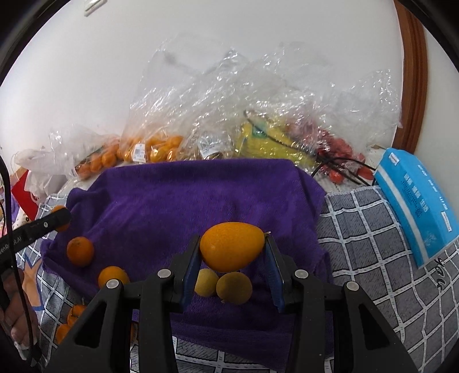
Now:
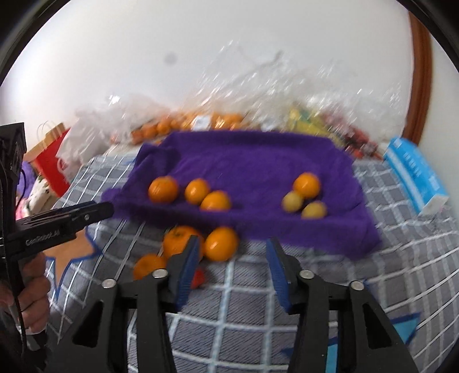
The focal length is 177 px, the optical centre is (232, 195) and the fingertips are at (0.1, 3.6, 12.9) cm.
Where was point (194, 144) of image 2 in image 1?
[124, 183]
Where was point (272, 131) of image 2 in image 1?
[214, 157]
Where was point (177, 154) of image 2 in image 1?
[107, 197]
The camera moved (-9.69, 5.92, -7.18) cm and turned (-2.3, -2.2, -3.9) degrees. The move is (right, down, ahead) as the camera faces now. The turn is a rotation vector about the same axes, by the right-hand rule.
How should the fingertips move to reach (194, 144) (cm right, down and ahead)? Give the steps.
Match in image 1: (124, 183)
Lens distortion: too large to triangulate
Estimated depth ≈ 34.4 cm
Right of the camera ≈ -7.9 cm
Down from the camera ≈ -10.4 cm
From the fingertips = (right, down, depth) - fingertips = (-7.9, -10.4, 34.4) - (0.1, 3.6, 12.9) = (-8.0, -14.0, 21.5) cm
Between the fingers? no
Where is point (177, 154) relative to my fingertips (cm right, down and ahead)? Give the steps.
Match in image 1: (107, 197)
Lens distortion: too large to triangulate
Estimated depth ≈ 32.9 cm
Right of the camera ≈ -10.9 cm
Down from the camera ≈ -8.1 cm
From the fingertips = (right, down, depth) - fingertips = (-10.9, -8.1, 32.9) - (0.1, 3.6, 12.9) = (-11.0, -11.7, 20.0) cm
Between the fingers? no
